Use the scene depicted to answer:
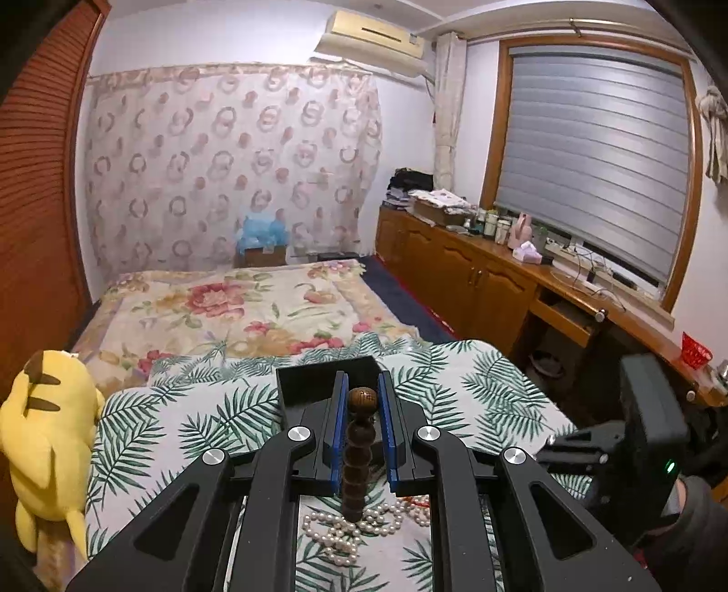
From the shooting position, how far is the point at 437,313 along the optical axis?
1.837 meters

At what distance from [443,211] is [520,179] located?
639 mm

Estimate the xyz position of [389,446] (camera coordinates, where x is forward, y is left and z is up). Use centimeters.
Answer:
(7.6, -0.8, -4.0)

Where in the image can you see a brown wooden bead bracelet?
[357,451]

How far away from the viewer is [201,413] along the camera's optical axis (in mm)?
296

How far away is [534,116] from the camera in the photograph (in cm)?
129.0

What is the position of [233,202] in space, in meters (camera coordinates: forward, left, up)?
(1.749, 0.936, 0.767)

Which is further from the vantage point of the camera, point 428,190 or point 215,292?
point 428,190

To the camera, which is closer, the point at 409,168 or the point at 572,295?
the point at 572,295

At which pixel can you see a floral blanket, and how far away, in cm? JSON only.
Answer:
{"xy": [236, 309], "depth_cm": 102.5}

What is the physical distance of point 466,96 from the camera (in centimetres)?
165.5

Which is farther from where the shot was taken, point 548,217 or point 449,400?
point 548,217

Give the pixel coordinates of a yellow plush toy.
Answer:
[45,437]

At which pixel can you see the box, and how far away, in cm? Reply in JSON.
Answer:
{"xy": [318, 378], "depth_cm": 34.3}

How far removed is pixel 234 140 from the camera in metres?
1.519

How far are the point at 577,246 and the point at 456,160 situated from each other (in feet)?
3.878

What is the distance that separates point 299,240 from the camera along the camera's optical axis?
2.102 meters

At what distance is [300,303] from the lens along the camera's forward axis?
44.81 inches

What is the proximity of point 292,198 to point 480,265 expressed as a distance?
1.410 metres

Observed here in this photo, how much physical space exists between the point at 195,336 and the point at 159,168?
1421 mm

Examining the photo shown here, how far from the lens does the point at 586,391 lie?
69.4 cm

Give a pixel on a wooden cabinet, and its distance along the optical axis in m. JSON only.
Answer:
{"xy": [477, 268], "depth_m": 1.492}
